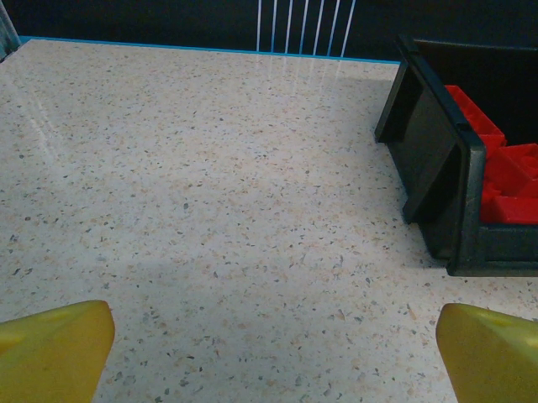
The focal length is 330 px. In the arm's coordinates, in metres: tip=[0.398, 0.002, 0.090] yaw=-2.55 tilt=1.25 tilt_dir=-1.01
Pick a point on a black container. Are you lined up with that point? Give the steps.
Black container: at (435, 149)
Where the gripper would land, going straight down: (258, 394)
Gap right in the image ~ 0.101 m
Gap up in the image ~ 0.124 m
Image right, in the arm's axes = (cos(yaw), sin(yaw)) = (cos(-2.55), sin(-2.55)) = (-0.830, -0.558)
Image up, in the arm's axes = (-sin(yaw), cos(yaw)) = (0.558, -0.830)
Move = gap right * image right + gap up * image up = 0.101 * (-0.830, -0.558) + 0.124 * (0.558, -0.830) = (-0.015, -0.159) m
Goal = tip + move = (0.398, 0.002) + (-0.015, -0.159) = (0.383, -0.157) m
Length of the move = sqrt((-0.015)**2 + (-0.159)**2) = 0.160 m
Lined up (within 0.02 m)? 0.160 >= 0.02, so no
